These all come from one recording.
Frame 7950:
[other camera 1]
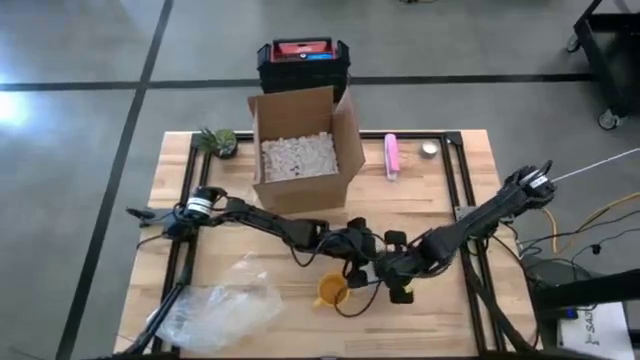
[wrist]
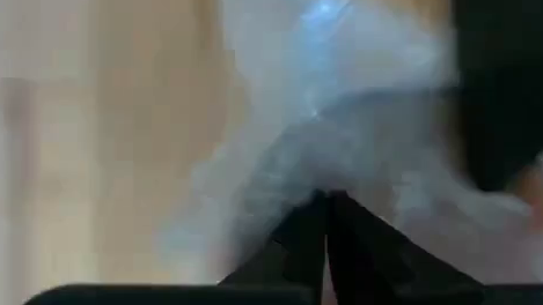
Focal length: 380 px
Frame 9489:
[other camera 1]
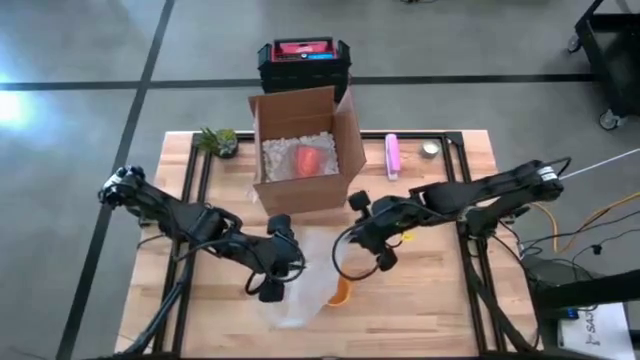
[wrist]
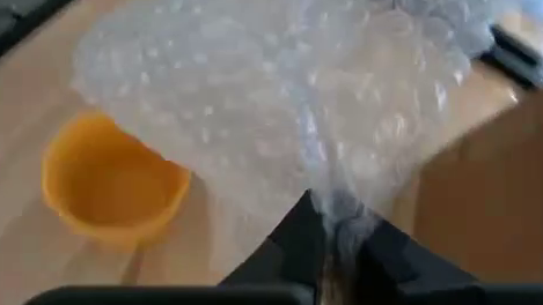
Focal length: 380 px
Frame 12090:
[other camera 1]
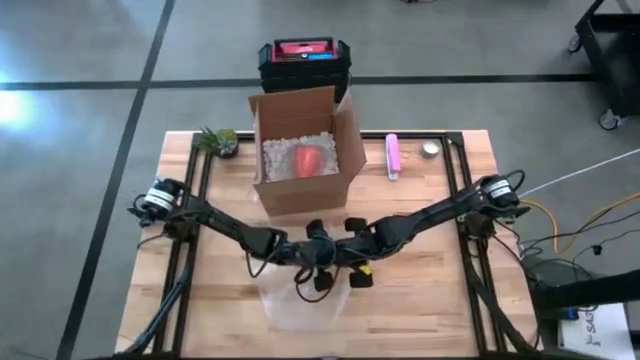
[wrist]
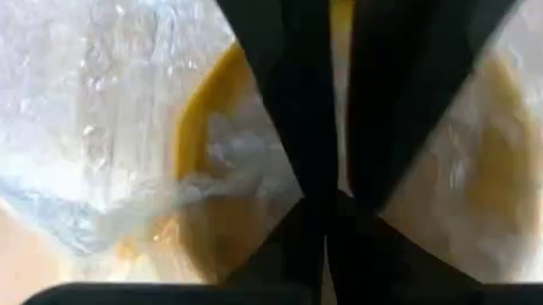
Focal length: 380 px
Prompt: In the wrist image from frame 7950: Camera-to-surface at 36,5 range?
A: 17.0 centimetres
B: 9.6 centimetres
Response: A

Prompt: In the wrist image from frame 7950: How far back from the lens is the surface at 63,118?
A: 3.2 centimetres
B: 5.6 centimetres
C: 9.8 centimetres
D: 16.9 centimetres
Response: D

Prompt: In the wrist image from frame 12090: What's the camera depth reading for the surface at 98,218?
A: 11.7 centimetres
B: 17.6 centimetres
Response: B

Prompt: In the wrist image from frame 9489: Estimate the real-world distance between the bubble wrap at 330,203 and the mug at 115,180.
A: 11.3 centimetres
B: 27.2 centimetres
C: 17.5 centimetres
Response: B

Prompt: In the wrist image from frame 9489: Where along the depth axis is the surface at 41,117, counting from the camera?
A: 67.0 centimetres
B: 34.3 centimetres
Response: B

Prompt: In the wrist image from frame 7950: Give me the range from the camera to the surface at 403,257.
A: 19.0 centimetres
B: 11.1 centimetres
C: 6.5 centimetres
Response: C

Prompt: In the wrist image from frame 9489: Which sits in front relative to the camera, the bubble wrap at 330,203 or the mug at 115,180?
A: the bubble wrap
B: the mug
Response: A

